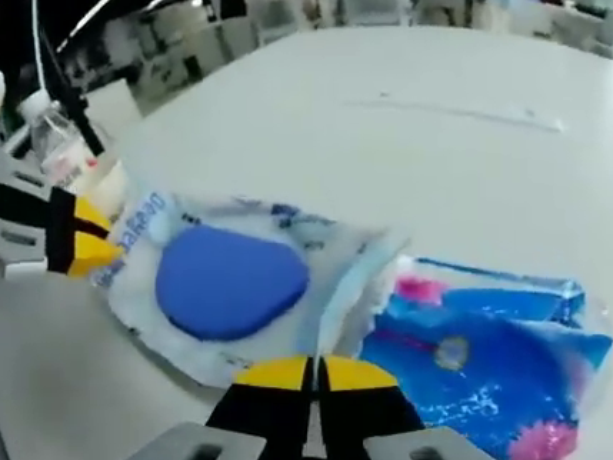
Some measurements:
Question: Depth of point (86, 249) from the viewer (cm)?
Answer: Approximately 15.8 centimetres

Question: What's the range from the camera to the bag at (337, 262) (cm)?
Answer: Approximately 17.1 centimetres

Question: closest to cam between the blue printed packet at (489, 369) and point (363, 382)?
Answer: Point (363, 382)

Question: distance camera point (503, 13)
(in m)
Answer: Approximately 1.373 metres

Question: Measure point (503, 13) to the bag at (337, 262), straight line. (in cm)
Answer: Approximately 238.3 centimetres

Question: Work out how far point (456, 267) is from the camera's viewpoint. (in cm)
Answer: Approximately 17.4 centimetres

